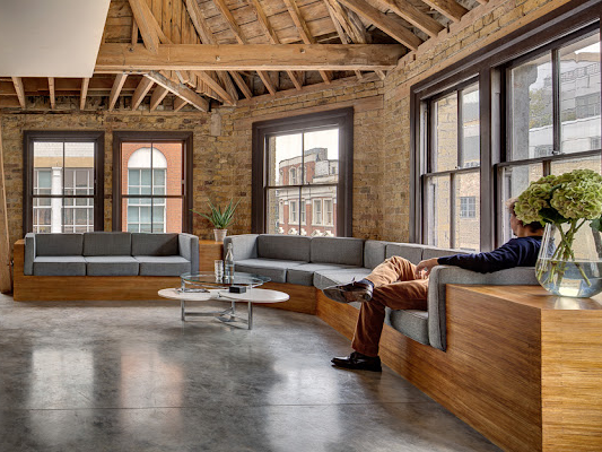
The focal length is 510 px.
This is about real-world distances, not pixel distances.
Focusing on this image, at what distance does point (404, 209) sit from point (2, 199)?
4963mm

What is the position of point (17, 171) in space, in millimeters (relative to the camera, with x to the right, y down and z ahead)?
(-4233, -818, 7614)

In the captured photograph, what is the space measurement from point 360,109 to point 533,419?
4.77m

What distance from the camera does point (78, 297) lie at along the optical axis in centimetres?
628

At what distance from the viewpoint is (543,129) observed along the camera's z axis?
12.6ft

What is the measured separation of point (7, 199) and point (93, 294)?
2591mm

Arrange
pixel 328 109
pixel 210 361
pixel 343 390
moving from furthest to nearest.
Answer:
pixel 328 109, pixel 210 361, pixel 343 390

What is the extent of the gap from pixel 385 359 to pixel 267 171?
417 cm

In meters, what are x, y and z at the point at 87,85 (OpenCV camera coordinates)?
(-2.84, -1.87, 6.79)

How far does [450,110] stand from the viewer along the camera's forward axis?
5158 millimetres

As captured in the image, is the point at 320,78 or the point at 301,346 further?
the point at 320,78

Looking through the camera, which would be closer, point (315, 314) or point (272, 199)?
point (315, 314)

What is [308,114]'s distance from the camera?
22.5 feet

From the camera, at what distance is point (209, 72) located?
690 cm

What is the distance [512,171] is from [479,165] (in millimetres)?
398

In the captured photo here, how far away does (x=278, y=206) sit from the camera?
7253 millimetres

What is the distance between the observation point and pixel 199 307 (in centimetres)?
583

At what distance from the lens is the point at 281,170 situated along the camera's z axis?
7.22 metres

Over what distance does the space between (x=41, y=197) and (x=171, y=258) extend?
8.08ft

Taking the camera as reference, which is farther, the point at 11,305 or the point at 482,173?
the point at 11,305

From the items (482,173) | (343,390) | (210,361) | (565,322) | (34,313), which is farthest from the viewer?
(34,313)

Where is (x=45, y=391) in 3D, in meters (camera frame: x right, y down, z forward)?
(-1.54, 1.00, 3.08)

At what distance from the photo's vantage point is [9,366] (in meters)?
3.57
